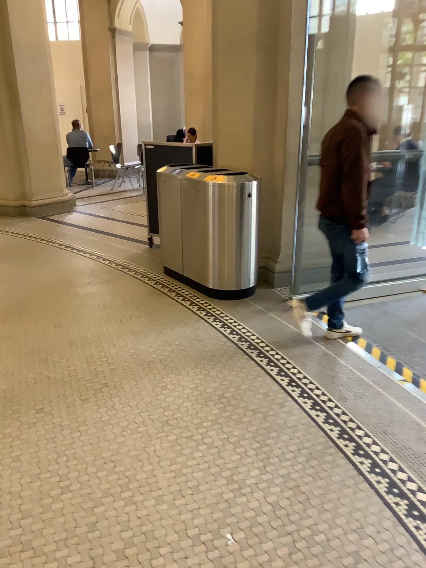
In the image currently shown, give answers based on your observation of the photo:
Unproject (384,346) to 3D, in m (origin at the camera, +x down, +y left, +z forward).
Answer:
(0.43, -1.15, 3.20)

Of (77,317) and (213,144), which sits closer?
(77,317)

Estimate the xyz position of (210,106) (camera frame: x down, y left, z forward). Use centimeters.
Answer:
(-166, 3, 447)

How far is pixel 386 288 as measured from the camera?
13.6 ft

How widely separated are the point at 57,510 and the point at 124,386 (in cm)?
91

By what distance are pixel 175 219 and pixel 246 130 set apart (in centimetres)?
98

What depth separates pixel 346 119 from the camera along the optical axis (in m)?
2.85

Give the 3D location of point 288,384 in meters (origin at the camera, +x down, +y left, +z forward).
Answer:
(0.59, -0.43, 2.75)

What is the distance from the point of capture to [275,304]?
3.91m

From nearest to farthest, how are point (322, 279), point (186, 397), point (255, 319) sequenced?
point (186, 397), point (255, 319), point (322, 279)

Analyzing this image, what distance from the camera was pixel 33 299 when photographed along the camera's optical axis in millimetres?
4000

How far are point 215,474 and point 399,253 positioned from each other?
3350 mm

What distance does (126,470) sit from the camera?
6.90 feet

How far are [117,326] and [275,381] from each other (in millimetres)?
1328

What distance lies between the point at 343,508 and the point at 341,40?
348cm

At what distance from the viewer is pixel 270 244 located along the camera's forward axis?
4312 mm

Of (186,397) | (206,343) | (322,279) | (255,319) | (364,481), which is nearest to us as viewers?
(364,481)

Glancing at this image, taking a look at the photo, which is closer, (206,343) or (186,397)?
(186,397)

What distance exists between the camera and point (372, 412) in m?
2.48

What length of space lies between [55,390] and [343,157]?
2.15 metres

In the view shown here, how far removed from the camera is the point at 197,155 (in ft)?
15.6

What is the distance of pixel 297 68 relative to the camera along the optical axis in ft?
12.3

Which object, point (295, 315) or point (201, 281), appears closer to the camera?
point (295, 315)
